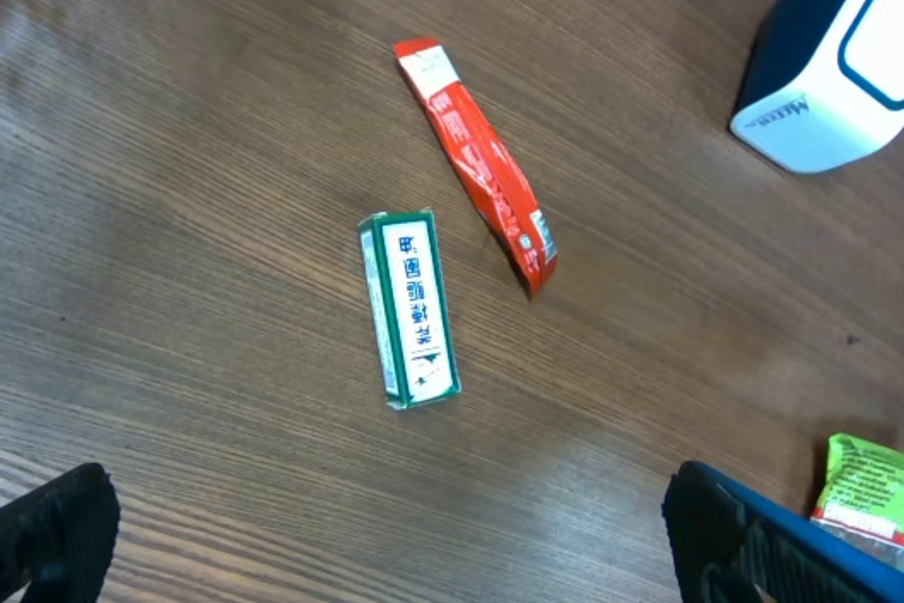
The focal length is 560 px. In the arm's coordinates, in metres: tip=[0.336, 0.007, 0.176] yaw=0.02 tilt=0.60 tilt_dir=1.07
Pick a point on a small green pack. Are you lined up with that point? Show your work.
Small green pack: pixel (399, 238)
Spot straight below the gripper: (267, 384)
Error right in the picture ≈ 0.058 m
Error up in the picture ≈ 0.072 m
Picture right, in the arm's axes = (cos(yaw), sin(yaw)) = (cos(0.02), sin(0.02)) = (1.000, 0.020)
Picture up, in the arm's axes = (-sin(yaw), cos(yaw)) = (-0.020, 1.000)
Move = error right × picture right + error up × picture up = 0.058 × (1.000, 0.020) + 0.072 × (-0.020, 1.000) = (0.057, 0.073) m
Target = tip + move = (0.336, 0.007) + (0.057, 0.073) = (0.393, 0.080) m
Distance to move = √(0.057² + 0.073²) = 0.093 m
Lined up (within 0.02 m)? 0.093 ≥ 0.02, so no
